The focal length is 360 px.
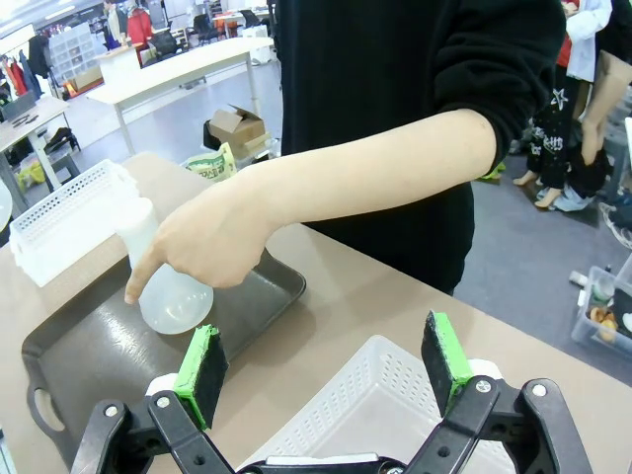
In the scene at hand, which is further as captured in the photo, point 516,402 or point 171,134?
point 171,134

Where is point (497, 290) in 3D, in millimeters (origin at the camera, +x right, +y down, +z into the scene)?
(822, 201, 1490)

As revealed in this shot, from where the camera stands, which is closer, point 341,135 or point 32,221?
point 341,135

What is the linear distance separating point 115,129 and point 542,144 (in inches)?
165.04

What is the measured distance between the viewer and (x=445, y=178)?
310 millimetres

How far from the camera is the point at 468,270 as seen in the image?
1593mm

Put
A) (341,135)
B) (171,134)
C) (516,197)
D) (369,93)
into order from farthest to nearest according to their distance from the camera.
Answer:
(171,134)
(516,197)
(341,135)
(369,93)

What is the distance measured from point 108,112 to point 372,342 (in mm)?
5121

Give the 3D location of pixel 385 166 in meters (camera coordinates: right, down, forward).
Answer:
(0.057, -0.067, 0.288)

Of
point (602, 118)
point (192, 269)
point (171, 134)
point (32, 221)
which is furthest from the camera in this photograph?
point (171, 134)

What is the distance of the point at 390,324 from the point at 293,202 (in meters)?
0.231

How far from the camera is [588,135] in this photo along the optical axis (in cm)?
147.1

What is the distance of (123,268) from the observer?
0.524 metres

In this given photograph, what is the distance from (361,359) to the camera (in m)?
0.328

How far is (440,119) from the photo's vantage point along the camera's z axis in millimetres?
305

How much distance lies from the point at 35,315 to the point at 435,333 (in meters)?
0.661

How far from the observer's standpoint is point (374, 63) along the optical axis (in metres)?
0.378

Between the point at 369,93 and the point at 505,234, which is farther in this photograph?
the point at 505,234

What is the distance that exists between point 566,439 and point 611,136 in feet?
7.749

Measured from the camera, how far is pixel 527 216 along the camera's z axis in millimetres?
1821

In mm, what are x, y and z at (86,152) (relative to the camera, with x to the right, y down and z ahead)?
(-2529, -1033, 3263)

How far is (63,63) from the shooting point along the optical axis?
4416mm

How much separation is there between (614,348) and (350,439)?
144.3cm
